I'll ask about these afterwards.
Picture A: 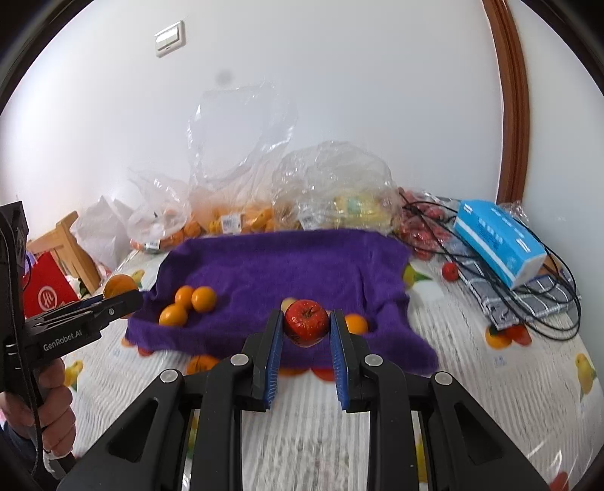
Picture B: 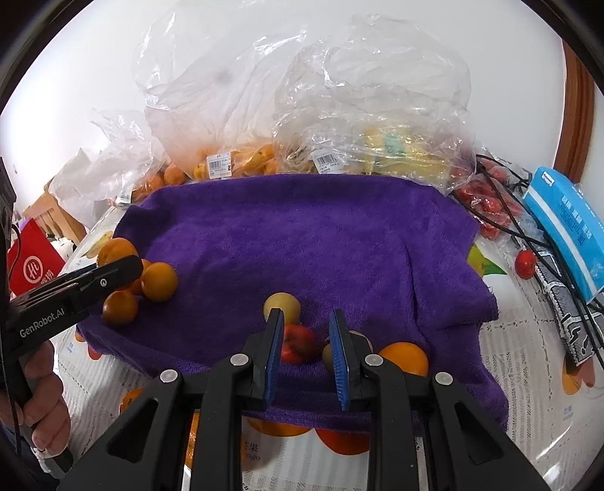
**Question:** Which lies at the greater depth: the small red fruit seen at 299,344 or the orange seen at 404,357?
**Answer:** The small red fruit

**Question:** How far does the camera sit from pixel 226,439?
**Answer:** 4.3 centimeters

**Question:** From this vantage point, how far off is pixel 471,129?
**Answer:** 13.7 centimeters

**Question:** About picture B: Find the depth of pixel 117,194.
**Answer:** 29.3 centimeters

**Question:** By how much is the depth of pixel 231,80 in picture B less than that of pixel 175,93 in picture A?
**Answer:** 21.8 centimeters

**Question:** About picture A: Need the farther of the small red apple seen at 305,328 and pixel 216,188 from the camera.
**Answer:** Pixel 216,188

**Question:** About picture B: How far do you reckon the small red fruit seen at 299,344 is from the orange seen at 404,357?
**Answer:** 5.9 centimeters

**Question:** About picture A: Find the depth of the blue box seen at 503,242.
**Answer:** 23.3 centimeters

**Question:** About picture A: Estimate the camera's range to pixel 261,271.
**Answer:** 35.1 centimeters

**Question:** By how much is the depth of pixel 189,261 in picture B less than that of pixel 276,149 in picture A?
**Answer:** 11.1 centimeters

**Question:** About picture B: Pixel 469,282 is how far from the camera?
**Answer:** 11.7 centimeters

